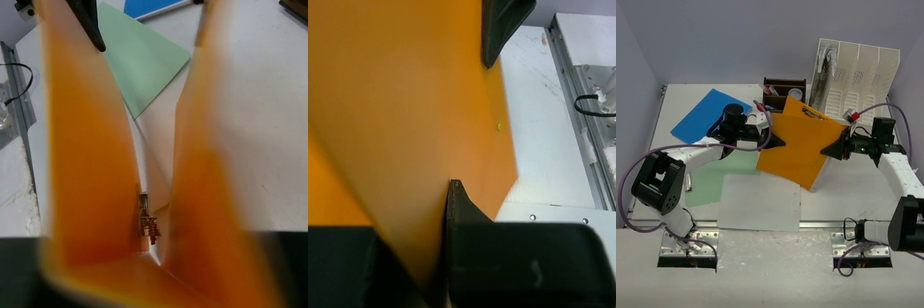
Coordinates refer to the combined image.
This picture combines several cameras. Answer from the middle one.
[INFO] depth reading for point column 516, row 168 (cm): 37.3
[INFO] measured depth of point column 483, row 150 (cm): 23.1
[INFO] point column 437, row 179 or point column 544, row 115 farther away: point column 544, row 115
[INFO] point column 430, row 67 distance from viewpoint (cm): 12.5
[INFO] point column 437, row 134 camera range (cm): 12.8
[INFO] distance camera to point column 475, row 90 (cm): 20.1
[INFO] line length point column 437, row 179 to point column 544, row 115 (cm): 37.2
